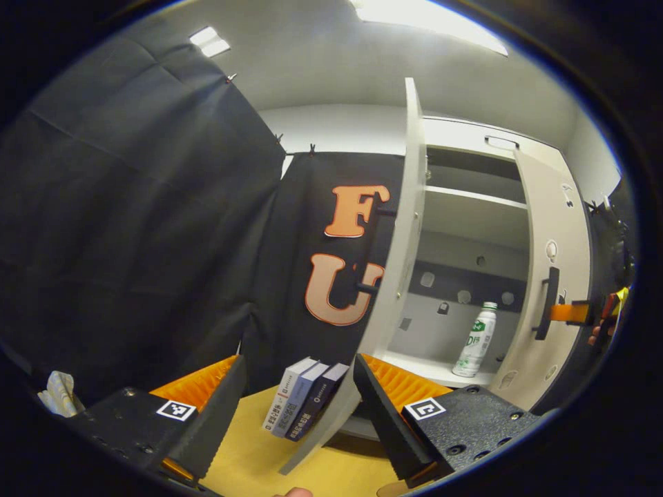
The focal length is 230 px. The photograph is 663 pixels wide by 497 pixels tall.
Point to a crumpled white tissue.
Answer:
(58,393)

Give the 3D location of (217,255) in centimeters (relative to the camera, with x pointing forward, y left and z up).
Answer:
(73.0, 41.6, -2.6)

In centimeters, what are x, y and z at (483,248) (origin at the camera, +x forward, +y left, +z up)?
(61.3, -51.4, 0.5)

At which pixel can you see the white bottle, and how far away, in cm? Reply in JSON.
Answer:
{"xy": [475, 339], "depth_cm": 37.5}

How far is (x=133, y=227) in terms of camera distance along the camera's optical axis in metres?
0.399

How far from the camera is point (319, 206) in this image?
1.069 meters

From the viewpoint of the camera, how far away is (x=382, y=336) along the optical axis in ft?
0.576

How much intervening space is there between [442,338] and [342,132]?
1.601 metres

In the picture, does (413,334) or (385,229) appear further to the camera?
(385,229)

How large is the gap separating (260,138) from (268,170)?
0.194 metres

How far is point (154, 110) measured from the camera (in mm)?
350

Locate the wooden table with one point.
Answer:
(255,449)

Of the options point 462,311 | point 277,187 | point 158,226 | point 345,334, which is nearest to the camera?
point 158,226

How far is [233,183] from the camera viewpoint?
2.496 ft

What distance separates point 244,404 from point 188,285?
53.0 cm

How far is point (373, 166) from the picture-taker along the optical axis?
3.479 feet

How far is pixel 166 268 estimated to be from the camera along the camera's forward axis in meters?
0.520

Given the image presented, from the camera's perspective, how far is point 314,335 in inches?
35.48

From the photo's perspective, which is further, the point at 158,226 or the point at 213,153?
the point at 213,153

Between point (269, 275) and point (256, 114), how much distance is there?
2.811ft
